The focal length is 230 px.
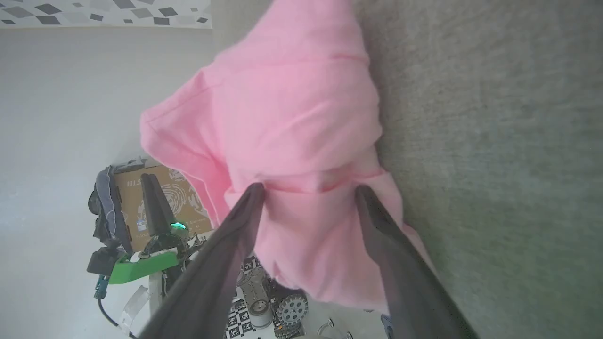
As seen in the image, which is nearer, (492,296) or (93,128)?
(492,296)

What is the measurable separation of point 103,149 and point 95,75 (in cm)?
37.3

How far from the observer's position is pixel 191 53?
5.606 ft

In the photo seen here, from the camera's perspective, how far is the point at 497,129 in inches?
2.38

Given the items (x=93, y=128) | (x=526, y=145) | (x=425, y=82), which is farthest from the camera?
(x=93, y=128)

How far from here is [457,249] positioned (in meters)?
0.088

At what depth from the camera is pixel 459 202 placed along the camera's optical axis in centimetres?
8.1

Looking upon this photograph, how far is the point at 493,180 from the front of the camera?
67 mm

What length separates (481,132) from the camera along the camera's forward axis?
0.213 feet

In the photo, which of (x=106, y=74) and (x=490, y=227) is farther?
(x=106, y=74)

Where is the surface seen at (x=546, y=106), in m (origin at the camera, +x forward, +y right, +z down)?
(0.049, 0.055, -0.014)

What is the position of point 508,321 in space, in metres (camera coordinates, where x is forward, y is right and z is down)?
(0.076, 0.072, 0.053)

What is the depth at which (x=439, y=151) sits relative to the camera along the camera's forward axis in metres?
0.082

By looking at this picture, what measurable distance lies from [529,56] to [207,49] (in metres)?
2.060

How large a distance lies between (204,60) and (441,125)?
1998mm

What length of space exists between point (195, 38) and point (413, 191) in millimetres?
2073

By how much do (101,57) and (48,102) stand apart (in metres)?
0.313

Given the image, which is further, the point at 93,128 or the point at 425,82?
the point at 93,128

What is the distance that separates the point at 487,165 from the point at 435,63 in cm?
3.5

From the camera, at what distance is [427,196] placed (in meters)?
0.093

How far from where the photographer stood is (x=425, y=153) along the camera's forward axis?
88mm

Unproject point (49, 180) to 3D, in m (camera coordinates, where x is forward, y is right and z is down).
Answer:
(1.002, -1.129, 0.051)

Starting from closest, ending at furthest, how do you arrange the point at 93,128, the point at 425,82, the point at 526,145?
the point at 526,145
the point at 425,82
the point at 93,128
